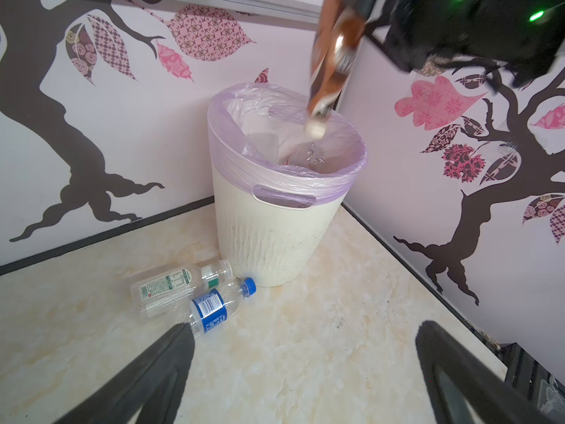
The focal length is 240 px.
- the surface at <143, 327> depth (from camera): 0.434 m
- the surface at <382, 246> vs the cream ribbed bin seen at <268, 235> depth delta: 0.273 m
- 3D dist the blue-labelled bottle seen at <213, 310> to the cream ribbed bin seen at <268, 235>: 0.155 m
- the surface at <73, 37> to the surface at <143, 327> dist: 0.426 m
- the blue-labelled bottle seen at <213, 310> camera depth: 0.416 m
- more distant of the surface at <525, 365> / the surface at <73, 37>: the surface at <525, 365>
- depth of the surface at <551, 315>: 0.456 m
